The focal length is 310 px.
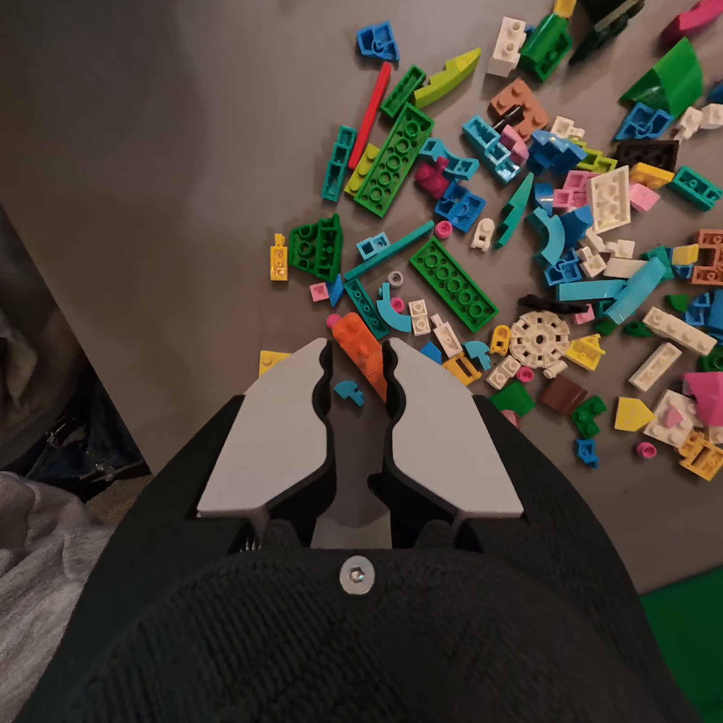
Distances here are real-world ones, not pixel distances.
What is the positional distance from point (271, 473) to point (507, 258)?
14.3 centimetres

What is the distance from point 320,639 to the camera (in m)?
0.043

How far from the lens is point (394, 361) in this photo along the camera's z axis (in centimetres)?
11.2

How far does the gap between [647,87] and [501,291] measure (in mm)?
102

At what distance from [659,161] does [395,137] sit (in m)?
0.119

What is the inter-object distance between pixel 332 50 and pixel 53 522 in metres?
0.305

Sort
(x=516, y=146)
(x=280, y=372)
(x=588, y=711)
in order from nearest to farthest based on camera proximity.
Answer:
(x=588, y=711)
(x=280, y=372)
(x=516, y=146)

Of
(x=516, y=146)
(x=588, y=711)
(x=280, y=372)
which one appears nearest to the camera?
(x=588, y=711)

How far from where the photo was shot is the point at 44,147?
0.155 metres

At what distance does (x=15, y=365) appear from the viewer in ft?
0.645

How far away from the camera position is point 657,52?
137 mm

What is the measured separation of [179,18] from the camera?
0.145m

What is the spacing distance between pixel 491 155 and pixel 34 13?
23.0cm

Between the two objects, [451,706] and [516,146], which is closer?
[451,706]

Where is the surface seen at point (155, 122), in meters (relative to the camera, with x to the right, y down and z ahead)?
(-0.101, -0.118, 0.151)

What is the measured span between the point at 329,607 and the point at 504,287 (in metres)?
0.149

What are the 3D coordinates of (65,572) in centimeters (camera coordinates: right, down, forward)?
(-16.8, 12.0, 17.5)

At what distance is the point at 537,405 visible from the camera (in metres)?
0.157

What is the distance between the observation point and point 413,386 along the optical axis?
98 millimetres

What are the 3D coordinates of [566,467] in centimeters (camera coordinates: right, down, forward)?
(10.6, 5.5, 16.0)

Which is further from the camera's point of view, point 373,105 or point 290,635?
point 373,105

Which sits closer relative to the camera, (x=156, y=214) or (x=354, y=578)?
(x=354, y=578)

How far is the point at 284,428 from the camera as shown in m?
0.082
